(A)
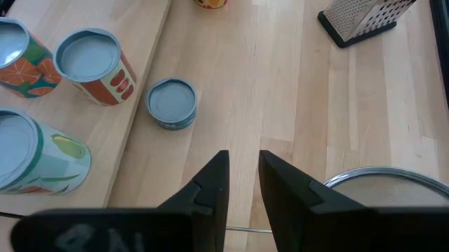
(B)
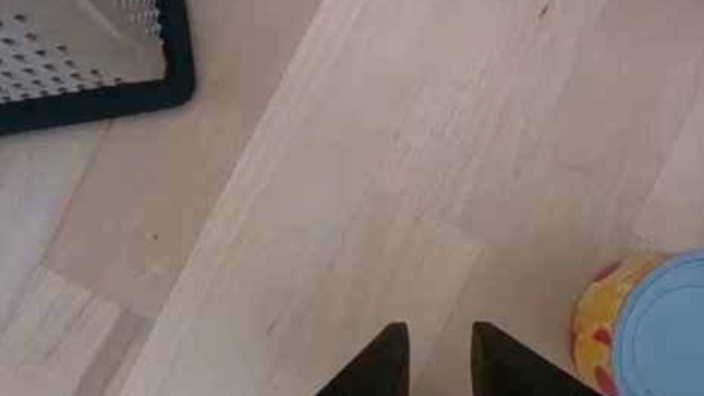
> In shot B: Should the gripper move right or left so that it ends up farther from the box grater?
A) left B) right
B) right
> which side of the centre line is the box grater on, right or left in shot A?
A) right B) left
A) right
